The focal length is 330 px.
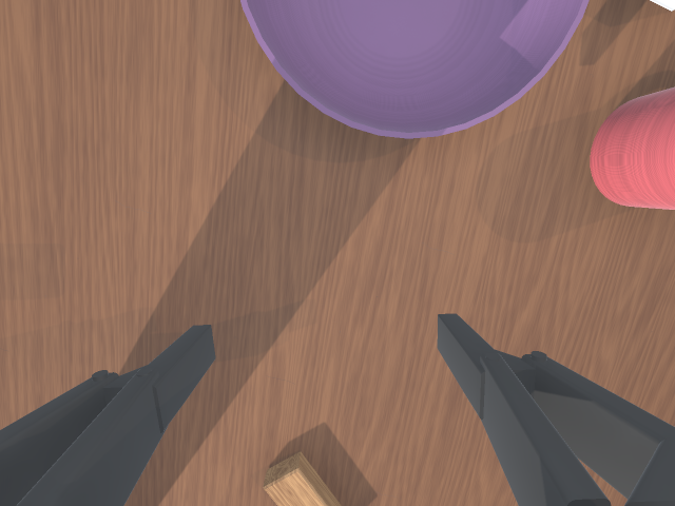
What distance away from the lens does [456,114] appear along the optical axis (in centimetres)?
19.0

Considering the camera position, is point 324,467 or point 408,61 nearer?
point 408,61

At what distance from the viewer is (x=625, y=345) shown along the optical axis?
0.839 feet

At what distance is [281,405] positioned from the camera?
26.0 cm

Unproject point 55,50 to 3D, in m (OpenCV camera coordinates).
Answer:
(-0.176, -0.126, 0.206)

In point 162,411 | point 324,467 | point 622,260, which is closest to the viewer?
point 162,411

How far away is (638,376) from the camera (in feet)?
0.859

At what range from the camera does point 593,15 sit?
0.683 ft

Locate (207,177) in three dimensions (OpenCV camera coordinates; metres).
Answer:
(-0.088, -0.051, 0.224)

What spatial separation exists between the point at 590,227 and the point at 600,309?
6.5 centimetres

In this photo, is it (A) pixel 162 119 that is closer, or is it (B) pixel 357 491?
(A) pixel 162 119

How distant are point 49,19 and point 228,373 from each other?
258 mm

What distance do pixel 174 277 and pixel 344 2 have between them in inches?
8.32

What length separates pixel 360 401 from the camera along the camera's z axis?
0.261 m

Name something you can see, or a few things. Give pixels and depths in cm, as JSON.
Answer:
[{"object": "block", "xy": [297, 484], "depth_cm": 25.3}]

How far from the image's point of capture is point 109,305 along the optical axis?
241mm

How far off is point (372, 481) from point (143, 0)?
38.2cm

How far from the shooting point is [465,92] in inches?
7.80
